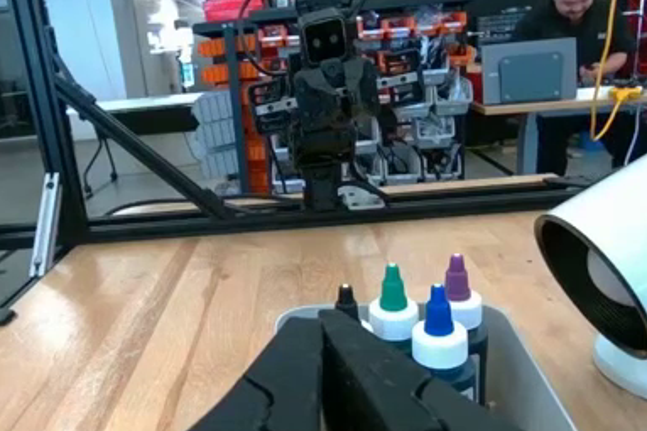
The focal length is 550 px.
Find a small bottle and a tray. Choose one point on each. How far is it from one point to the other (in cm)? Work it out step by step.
Small bottle: at (440, 335), depth ≈ 29.0 cm
Tray: at (522, 399), depth ≈ 29.2 cm
Gap in the image plane ≈ 5.7 cm
Depth gap = 29.2 - 29.0 = 0.2 cm
Straight-line distance = √(gap in the image plane² + depth gap²) = √(5.7² + 0.2²) = 5.7 cm
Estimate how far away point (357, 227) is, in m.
0.73
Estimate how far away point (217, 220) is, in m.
0.76
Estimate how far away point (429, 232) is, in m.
0.69
